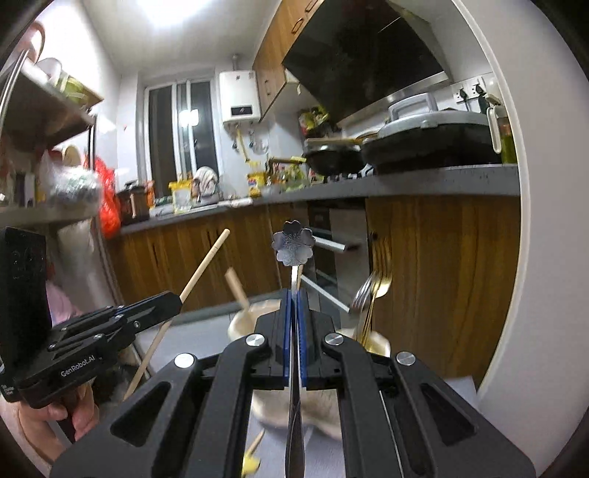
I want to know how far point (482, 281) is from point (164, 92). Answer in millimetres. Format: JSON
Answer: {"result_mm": 2704}
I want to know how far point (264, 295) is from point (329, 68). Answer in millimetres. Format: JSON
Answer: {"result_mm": 1565}
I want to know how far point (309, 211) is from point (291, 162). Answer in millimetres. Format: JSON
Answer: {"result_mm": 402}
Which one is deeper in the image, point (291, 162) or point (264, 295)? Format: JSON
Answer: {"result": "point (264, 295)"}
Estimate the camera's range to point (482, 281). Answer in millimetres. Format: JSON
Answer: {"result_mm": 274}
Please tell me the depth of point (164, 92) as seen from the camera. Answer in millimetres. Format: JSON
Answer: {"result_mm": 1698}
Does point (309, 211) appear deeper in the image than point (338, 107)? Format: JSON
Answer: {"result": false}
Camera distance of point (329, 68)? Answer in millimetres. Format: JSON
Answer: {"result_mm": 977}
